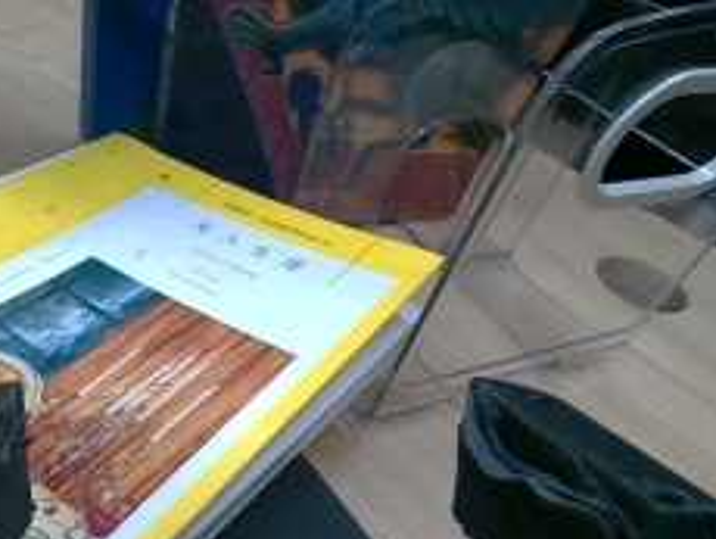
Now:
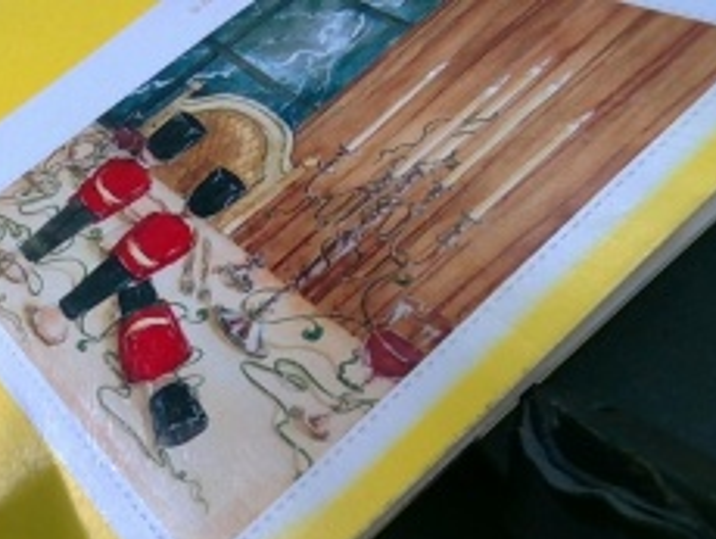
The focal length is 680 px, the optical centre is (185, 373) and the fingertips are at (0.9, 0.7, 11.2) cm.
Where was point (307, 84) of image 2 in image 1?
[54, 351]
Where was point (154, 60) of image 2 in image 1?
out of view
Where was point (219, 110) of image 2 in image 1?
out of view
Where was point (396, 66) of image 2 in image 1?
[111, 347]
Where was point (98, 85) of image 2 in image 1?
out of view
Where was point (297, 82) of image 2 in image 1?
[48, 348]
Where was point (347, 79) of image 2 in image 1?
[79, 351]
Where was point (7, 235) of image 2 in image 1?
out of view
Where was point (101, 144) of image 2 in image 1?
out of view
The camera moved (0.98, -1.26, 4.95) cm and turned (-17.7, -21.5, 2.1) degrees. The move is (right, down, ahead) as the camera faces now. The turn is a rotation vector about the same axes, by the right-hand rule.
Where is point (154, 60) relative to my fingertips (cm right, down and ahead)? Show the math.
In image 1: out of view, so can't triangulate
Depth ≈ 13.3 cm
Right of the camera = (x − centre x) × depth / focal length = (154 − 185) × 13.3 / 680 = -0.6 cm
Down from the camera = (y − centre y) × depth / focal length = (60 − 373) × 13.3 / 680 = -6.1 cm
Offset = (right, down, depth) − fingertips = (-0.6, -6.1, 13.3) − (0.9, 0.7, 11.2) = (-1.5, -6.8, 2.1) cm
Would the fingertips close on that exact spot? no
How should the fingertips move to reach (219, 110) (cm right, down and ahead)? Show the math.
In image 1: out of view, so can't triangulate
Depth ≈ 12.4 cm
Right of the camera = (x − centre x) × depth / focal length = (219 − 185) × 12.4 / 680 = 0.6 cm
Down from the camera = (y − centre y) × depth / focal length = (110 − 373) × 12.4 / 680 = -4.8 cm
Offset = (right, down, depth) − fingertips = (0.6, -4.8, 12.4) − (0.9, 0.7, 11.2) = (-0.3, -5.5, 1.2) cm
Would the fingertips close on that exact spot? no
